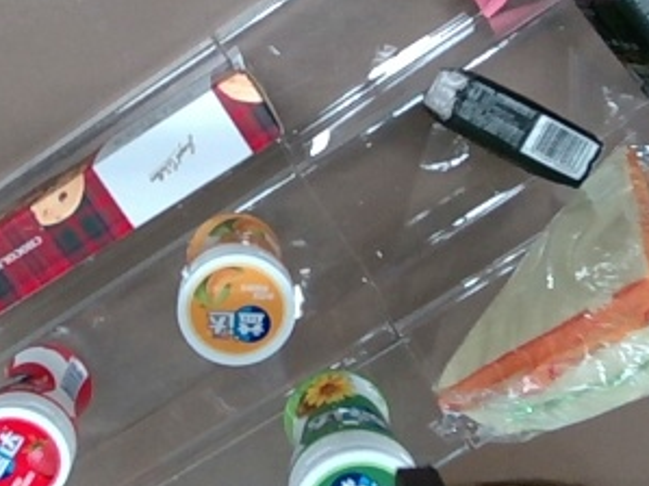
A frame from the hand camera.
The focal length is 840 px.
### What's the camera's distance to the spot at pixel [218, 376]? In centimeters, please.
57.0cm.

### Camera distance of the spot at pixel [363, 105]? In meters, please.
It's 0.535m away.

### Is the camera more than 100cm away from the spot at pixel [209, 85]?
No.

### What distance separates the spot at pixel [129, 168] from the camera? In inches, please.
16.5in from the camera.

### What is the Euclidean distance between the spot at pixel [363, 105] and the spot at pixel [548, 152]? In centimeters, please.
Roughly 15.7cm in a straight line.

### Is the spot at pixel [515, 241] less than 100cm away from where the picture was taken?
Yes.

